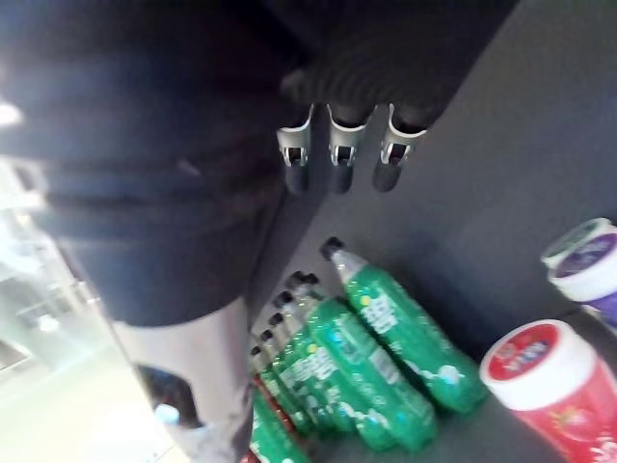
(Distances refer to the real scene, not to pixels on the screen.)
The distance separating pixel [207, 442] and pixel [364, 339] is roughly 0.218 meters.
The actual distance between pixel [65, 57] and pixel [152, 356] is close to 0.065 meters.
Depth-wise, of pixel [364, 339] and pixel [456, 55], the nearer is pixel [456, 55].
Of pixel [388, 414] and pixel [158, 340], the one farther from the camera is pixel [388, 414].
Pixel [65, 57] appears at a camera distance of 0.035 meters.
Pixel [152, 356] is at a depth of 0.073 meters.
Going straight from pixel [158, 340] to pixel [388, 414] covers 0.262 meters.
